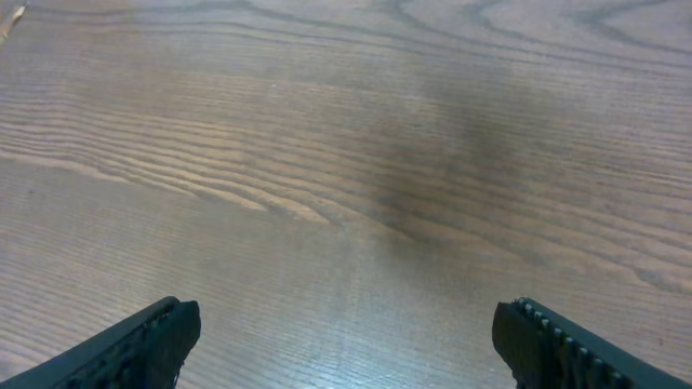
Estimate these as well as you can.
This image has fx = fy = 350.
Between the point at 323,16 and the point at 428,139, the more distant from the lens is the point at 323,16.
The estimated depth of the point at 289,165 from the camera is 0.339 m.
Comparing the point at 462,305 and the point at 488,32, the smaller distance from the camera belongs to the point at 462,305.
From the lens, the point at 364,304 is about 0.285 m away.
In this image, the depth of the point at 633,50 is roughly 0.320 m.
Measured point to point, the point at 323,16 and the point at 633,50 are 0.307 m apart.
